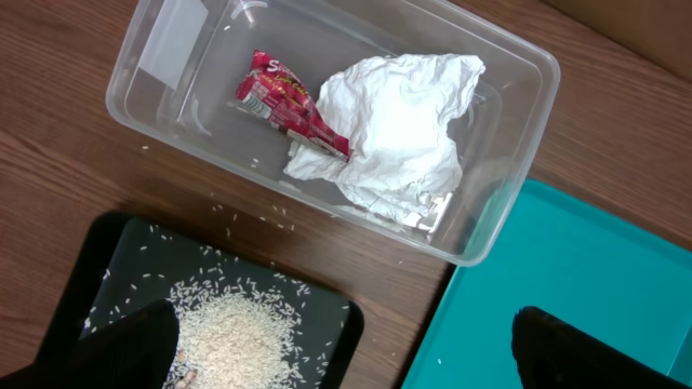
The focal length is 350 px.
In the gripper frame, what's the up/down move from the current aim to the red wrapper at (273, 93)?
1.0 centimetres up
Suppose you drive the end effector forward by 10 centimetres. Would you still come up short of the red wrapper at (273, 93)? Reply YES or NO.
YES
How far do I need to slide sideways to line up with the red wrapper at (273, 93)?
7.4 centimetres to the left
